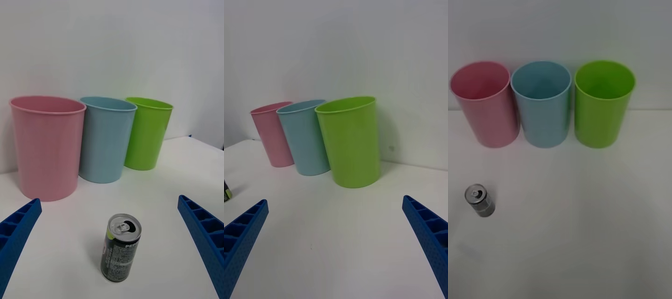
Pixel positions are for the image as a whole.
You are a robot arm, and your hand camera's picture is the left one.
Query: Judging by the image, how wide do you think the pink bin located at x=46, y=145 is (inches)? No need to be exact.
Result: 6 in
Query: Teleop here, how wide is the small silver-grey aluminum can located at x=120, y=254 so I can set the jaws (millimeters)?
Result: 51 mm
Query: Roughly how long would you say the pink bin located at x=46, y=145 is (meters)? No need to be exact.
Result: 0.27 m
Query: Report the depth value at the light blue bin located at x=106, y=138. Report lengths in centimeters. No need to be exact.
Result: 48 cm
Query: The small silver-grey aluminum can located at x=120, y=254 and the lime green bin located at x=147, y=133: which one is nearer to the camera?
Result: the small silver-grey aluminum can
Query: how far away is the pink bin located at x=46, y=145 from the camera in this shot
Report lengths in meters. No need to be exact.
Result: 0.38 m
